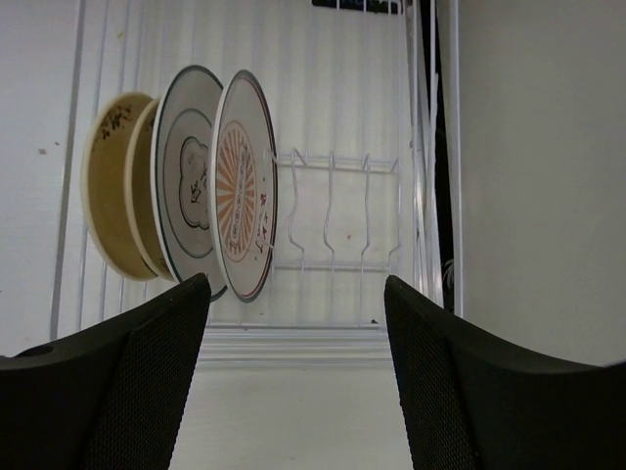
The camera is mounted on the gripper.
[request] If I'm looking through this camera, how far away is pixel 39,191?
[reply] 37.2 cm
[request] Estimate depth: pixel 475,420.
[reply] 6.6 cm
[request] Find the real distance, not the image one, between pixel 39,191 and pixel 556,19.
[reply] 48.8 cm
[request] Say the depth of pixel 245,307.
[reply] 39.4 cm
[request] Checking: how far is pixel 556,19 from my camera right now?
[reply] 30.7 cm
[request] What distance separates pixel 469,33 from the camera?
[reply] 42.3 cm
[request] How much extra depth does pixel 261,185 have over pixel 480,371?
[reply] 30.7 cm
[request] How distant is pixel 480,371 from pixel 245,307?
[reply] 34.8 cm
